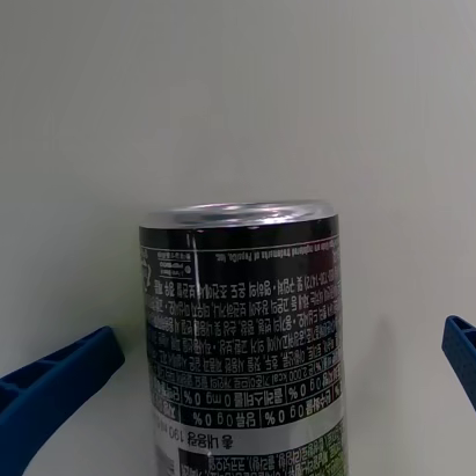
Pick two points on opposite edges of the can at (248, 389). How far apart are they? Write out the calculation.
Physical size ~ 4.8 cm
Opposite edges: (152, 393), (342, 386)
Apparent size = sqrt((342 - 152)**2 + (393 - 386)**2) = 190 px
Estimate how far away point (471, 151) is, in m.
0.196
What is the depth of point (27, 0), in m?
0.124
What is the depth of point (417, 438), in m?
0.186
